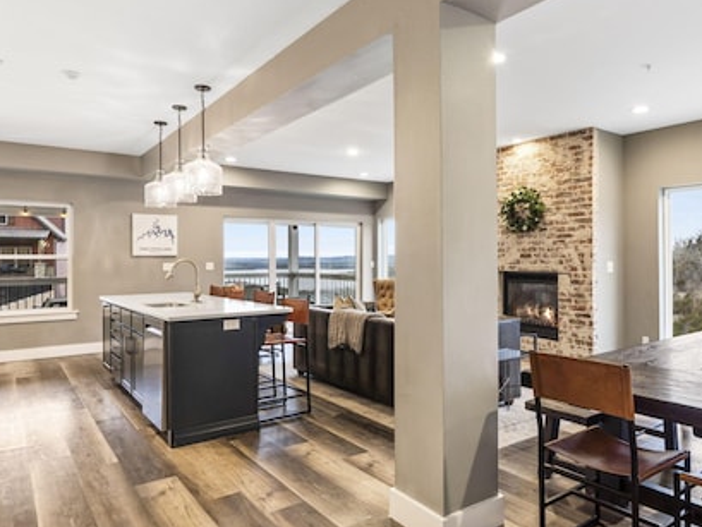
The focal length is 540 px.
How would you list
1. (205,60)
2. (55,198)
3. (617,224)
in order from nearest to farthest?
(205,60) → (617,224) → (55,198)

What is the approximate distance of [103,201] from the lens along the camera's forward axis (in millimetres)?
7642

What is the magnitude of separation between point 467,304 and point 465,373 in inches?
12.0

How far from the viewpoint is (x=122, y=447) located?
390cm

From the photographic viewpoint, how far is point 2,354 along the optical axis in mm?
7153

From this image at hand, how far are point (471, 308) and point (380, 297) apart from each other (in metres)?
4.44

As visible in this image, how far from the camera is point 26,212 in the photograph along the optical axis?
740cm

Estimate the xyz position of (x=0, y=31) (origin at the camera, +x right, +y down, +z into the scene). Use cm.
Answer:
(-211, -141, 351)

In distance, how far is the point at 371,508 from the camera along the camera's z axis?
2783mm

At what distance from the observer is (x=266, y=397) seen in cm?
502

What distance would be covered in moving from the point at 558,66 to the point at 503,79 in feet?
1.52

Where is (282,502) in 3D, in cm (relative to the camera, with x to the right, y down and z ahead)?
(-35, 125, 294)

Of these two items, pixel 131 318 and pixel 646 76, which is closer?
pixel 646 76

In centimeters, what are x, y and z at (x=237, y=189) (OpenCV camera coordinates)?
(-174, -117, 872)

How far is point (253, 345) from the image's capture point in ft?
13.7

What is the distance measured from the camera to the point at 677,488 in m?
1.94

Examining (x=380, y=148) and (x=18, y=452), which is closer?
(x=18, y=452)

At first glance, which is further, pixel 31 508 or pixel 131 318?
pixel 131 318

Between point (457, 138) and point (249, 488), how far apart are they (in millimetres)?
2232

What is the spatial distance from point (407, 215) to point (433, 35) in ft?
2.62

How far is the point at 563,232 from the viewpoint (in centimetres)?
591

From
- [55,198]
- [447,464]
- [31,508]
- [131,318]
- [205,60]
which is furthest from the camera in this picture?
[55,198]

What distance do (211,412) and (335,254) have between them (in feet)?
20.1
